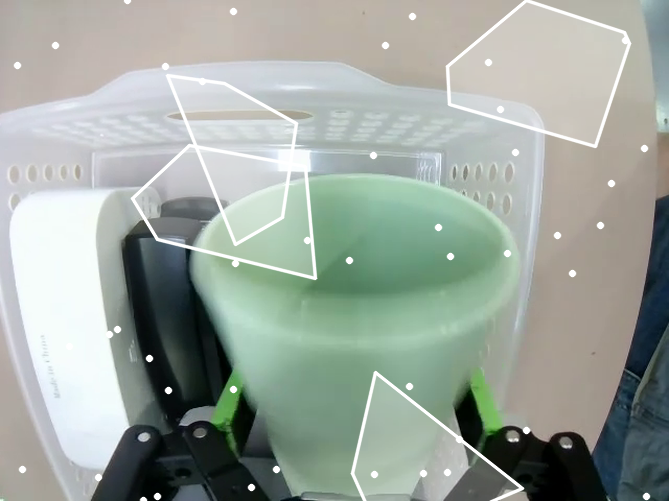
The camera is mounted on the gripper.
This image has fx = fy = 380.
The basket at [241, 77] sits 4.2 in from the camera.
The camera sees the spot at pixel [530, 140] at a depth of 4.6 in.
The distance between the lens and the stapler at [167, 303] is 5.7 in.
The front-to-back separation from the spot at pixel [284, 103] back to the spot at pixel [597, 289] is 3.8 in.
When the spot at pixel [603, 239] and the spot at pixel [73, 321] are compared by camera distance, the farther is the spot at pixel [603, 239].
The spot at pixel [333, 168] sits 7.4 in from the camera.
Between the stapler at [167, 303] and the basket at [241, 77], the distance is 3.7 in.
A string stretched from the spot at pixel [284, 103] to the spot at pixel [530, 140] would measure 3.3 in.
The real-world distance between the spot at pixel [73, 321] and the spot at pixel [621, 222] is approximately 12.3 in.
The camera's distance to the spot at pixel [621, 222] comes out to 8.0 in.
